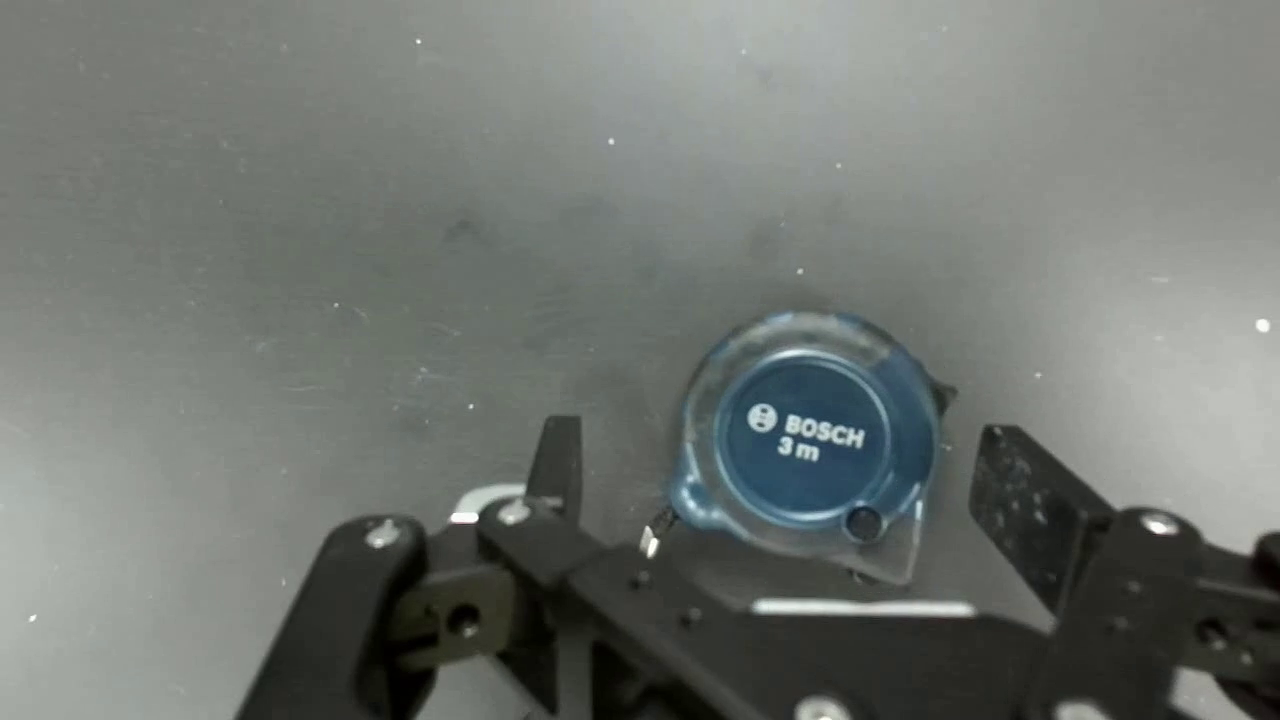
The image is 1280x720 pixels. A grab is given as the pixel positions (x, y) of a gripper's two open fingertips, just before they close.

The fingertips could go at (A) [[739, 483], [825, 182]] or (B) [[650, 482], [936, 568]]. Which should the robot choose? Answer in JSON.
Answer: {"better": "B", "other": "finger_hits_object"}

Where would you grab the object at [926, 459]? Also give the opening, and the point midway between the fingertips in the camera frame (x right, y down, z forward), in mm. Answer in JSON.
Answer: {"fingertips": [[642, 448], [967, 416]], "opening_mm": 86, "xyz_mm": [41, 18, 196]}

